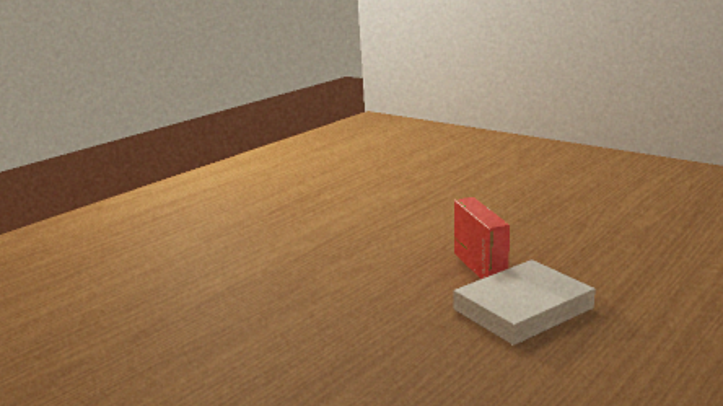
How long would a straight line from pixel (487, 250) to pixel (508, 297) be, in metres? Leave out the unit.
0.094
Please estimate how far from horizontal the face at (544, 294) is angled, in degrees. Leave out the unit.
0
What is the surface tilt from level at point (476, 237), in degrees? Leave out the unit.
90
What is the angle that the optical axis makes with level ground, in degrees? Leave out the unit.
21
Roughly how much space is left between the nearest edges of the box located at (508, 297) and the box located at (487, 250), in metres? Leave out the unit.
0.010
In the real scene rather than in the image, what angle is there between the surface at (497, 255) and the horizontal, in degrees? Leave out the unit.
90
